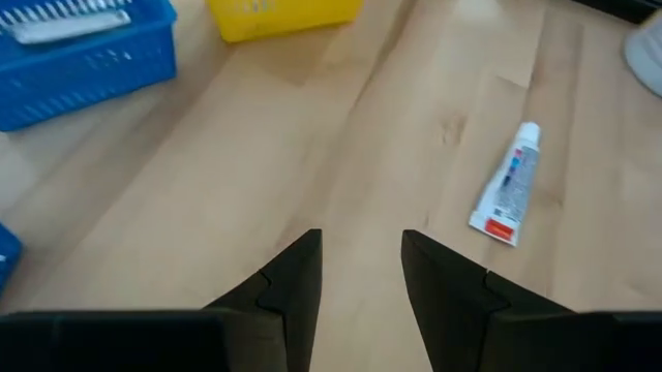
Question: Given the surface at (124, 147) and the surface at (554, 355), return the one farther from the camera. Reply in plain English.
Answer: The surface at (124, 147).

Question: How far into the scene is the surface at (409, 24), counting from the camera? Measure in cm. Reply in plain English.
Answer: The camera is 33.0 cm from the surface at (409, 24).

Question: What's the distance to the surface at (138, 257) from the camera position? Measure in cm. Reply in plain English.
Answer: It's roughly 20.8 cm from the lens.

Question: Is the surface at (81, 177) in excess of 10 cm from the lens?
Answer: yes

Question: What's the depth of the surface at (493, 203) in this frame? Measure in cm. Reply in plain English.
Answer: About 24.7 cm from the camera.

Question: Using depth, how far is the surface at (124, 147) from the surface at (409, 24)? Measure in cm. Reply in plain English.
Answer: It's about 27.7 cm.

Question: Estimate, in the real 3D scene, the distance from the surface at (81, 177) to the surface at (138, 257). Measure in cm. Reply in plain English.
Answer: Best guess: 7.3 cm.

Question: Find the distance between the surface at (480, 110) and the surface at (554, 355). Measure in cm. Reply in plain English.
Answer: Roughly 28.6 cm.

